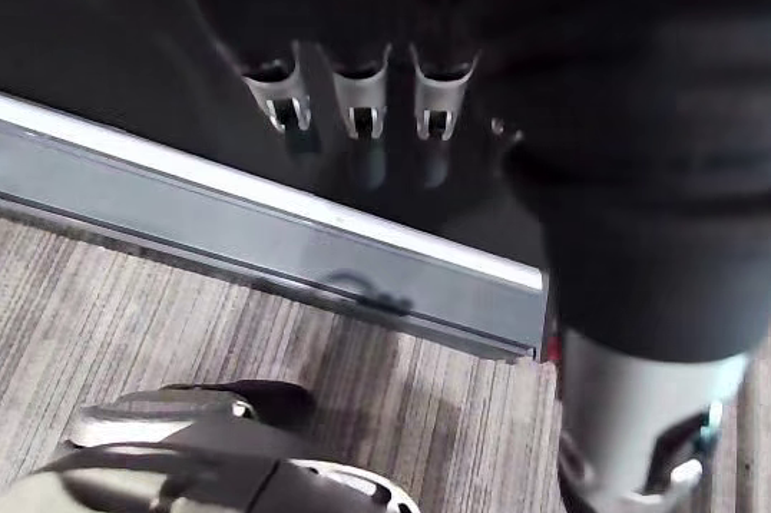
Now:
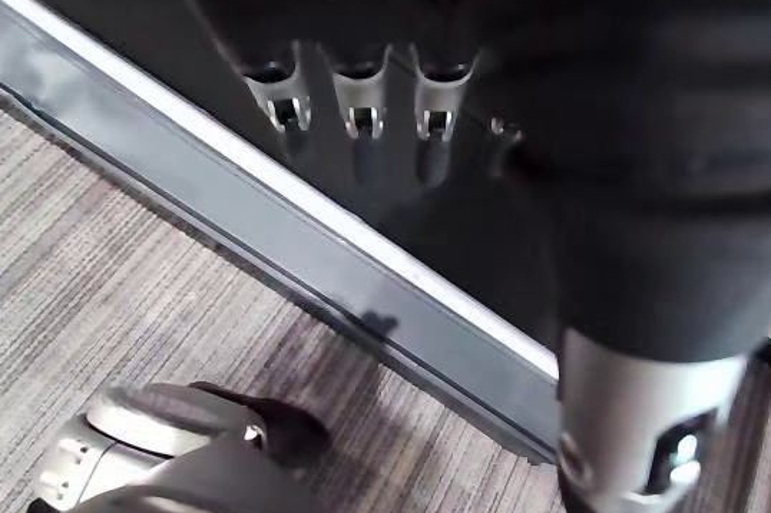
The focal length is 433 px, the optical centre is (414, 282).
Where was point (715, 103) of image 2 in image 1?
on the gripper
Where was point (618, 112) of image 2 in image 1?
on the gripper
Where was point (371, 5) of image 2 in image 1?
on the gripper
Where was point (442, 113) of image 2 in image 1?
on the gripper
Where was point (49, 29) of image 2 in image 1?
out of view
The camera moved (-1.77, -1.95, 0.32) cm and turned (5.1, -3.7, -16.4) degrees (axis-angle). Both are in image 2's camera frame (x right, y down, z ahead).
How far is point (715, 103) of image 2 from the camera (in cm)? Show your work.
Same point in image 1: it moves with the camera, so can't triangulate
Depth ≈ 4.6 cm
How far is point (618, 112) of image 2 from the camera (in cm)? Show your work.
Same point in image 1: it moves with the camera, so can't triangulate
Depth ≈ 5.1 cm
